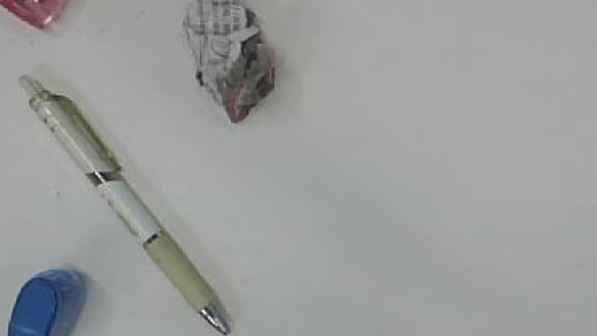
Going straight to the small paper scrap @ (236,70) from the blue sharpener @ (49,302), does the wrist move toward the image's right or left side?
Right
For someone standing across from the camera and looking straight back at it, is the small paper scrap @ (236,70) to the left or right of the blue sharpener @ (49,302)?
Left
